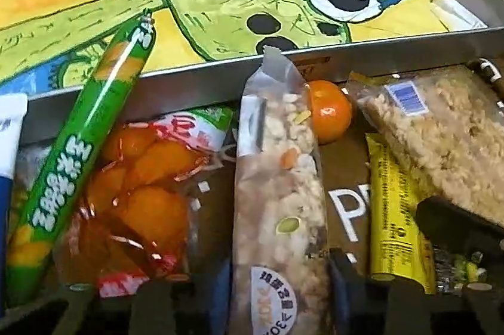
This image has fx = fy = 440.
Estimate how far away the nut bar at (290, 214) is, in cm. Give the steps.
Real size ≈ 3.2 cm
Edge pixels: (234, 218), (326, 212)
Size in the image = √((326 − 234)² + (218 − 212)²) = 92 px
Distance from the camera = focal length × real size / size in the image = 440 × 3.2 / 92 = 15.3 cm
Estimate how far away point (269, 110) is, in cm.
18.0
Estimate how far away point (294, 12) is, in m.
0.273
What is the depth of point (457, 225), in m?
0.164
